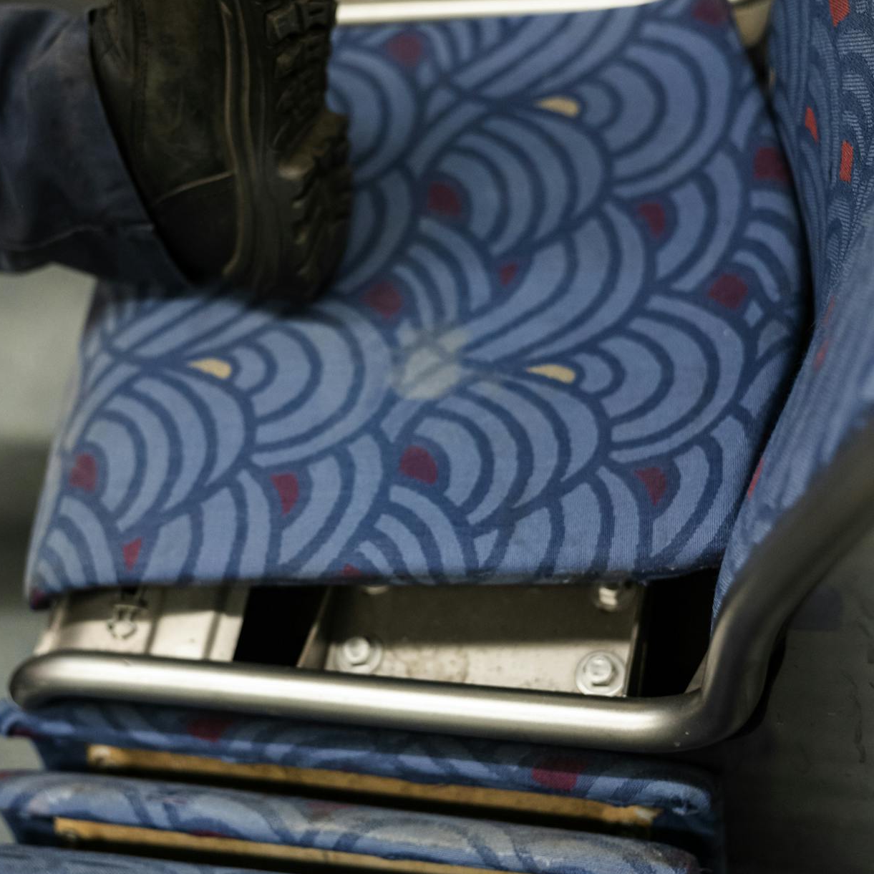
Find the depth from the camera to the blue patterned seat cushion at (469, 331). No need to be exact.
about 119 cm
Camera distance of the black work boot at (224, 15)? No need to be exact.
about 109 cm
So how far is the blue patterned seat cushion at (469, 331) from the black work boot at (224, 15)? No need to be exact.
about 23 cm
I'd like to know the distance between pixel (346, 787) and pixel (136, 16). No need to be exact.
about 42 cm
